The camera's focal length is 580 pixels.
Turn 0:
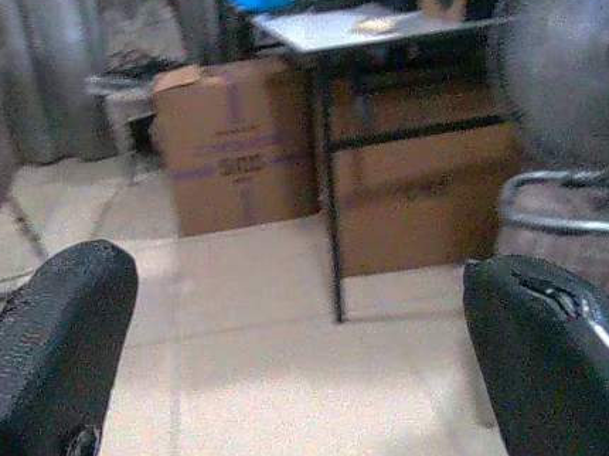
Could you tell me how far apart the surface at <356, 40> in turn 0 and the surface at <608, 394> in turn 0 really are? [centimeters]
119.9cm

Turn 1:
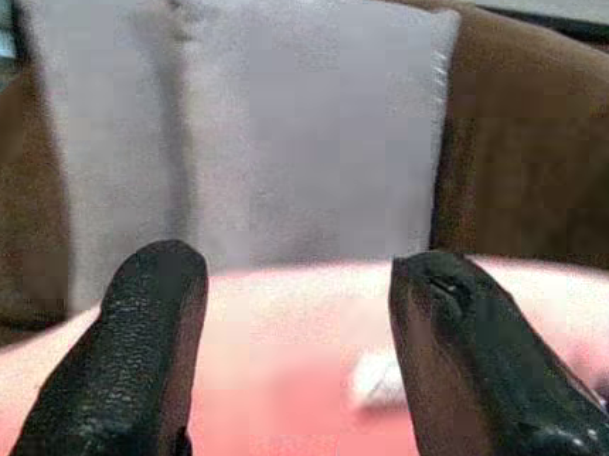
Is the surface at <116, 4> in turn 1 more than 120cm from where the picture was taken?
No

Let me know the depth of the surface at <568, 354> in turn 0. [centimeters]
7.5cm

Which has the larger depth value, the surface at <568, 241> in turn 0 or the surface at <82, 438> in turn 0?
The surface at <568, 241> in turn 0

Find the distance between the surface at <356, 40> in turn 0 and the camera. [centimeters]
119.6cm

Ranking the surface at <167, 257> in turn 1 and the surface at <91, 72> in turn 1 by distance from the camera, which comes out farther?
The surface at <91, 72> in turn 1

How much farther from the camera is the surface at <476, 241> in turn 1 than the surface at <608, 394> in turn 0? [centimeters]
59.8cm

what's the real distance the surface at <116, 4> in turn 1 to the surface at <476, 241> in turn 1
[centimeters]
44.7cm

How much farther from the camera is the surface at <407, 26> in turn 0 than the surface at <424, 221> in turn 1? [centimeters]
74.1cm

